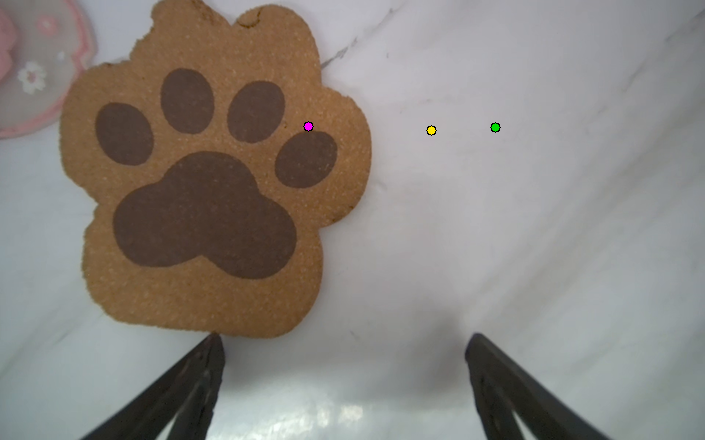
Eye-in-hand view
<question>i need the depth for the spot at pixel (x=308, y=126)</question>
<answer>about 3.8 in</answer>
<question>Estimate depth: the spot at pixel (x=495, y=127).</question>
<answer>about 4.1 in</answer>
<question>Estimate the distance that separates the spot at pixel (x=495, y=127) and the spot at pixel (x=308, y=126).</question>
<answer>about 3.1 in</answer>
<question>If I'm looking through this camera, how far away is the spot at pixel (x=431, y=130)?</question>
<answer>about 4.0 in</answer>
